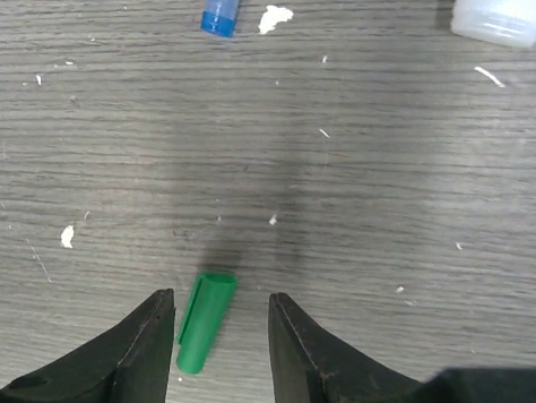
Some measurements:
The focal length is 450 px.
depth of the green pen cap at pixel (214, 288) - 0.155 m
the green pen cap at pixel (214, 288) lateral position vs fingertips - left: 0.002 m
